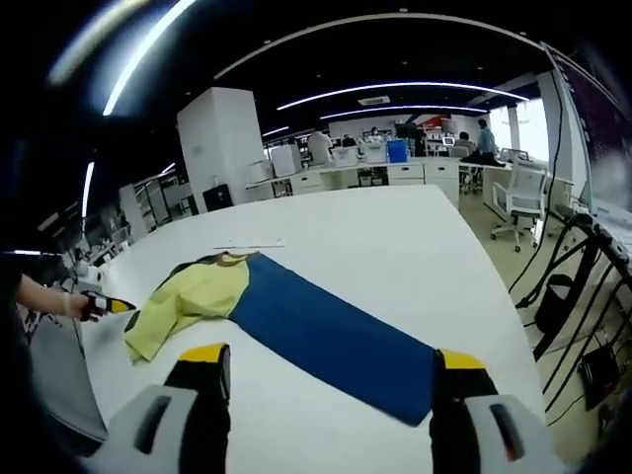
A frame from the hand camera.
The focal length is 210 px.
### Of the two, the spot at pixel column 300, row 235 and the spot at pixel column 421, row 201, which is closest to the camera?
The spot at pixel column 300, row 235

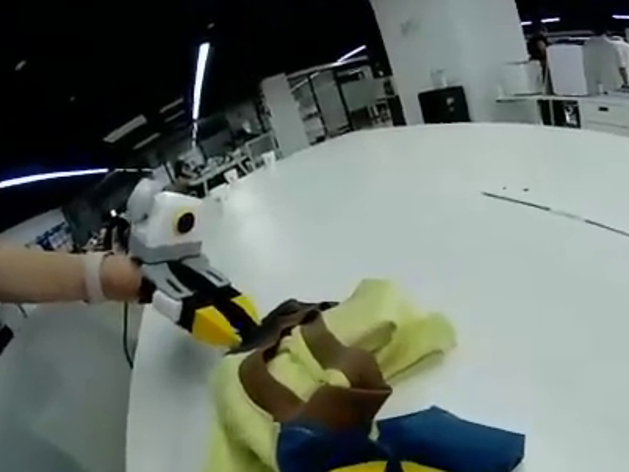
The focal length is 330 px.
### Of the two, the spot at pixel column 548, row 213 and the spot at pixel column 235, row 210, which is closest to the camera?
The spot at pixel column 548, row 213

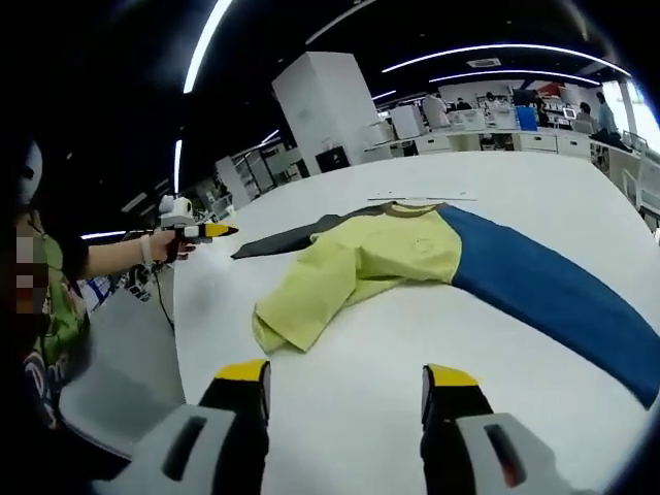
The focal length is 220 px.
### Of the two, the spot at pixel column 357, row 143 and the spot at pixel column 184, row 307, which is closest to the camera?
The spot at pixel column 184, row 307

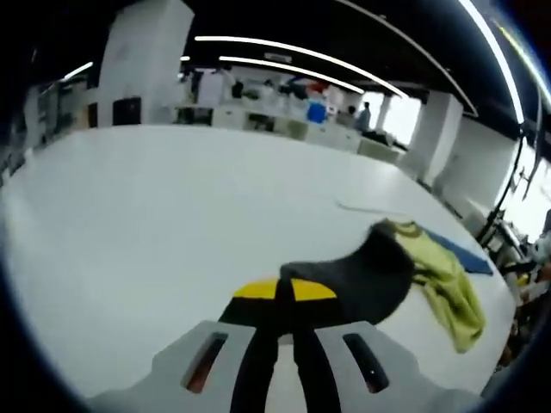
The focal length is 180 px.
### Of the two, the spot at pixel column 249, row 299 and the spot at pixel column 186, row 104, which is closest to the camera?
The spot at pixel column 249, row 299

